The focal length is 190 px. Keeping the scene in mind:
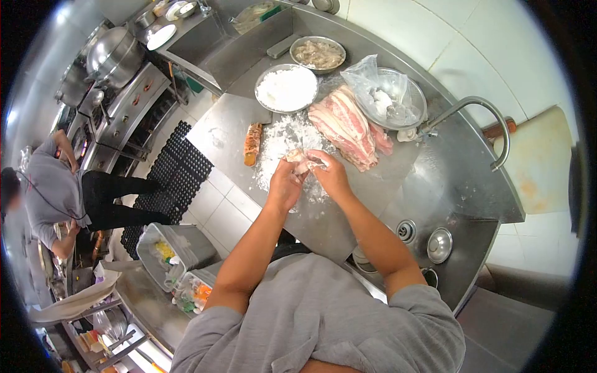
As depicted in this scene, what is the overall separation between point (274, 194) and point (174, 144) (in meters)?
1.51

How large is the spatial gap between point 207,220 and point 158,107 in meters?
1.05

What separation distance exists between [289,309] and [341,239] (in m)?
0.28

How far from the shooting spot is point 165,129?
1406 millimetres

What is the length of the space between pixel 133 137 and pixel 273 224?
1548 mm

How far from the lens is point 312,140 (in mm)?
515

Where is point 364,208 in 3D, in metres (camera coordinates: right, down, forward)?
(0.154, 0.041, 0.387)

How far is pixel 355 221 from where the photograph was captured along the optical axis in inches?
15.28

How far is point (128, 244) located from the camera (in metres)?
1.37

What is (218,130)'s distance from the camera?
53.5 centimetres

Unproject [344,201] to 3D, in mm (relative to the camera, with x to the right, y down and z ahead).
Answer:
(111, 27, 392)

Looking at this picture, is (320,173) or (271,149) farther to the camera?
(271,149)

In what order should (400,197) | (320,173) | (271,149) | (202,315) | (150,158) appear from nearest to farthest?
(202,315) < (320,173) < (271,149) < (400,197) < (150,158)

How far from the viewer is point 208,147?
20.91 inches

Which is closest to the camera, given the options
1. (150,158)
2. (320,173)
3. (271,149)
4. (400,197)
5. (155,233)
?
(320,173)

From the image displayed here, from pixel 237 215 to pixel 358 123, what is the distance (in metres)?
1.12

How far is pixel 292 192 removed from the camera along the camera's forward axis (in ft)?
1.40

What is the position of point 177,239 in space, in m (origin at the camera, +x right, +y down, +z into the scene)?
(-0.662, 0.292, 0.933)

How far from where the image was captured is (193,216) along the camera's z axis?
53.44 inches

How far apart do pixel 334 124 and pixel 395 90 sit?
8.78 inches

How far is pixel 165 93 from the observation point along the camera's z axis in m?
1.19

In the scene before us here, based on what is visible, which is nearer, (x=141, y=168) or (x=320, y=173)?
(x=320, y=173)
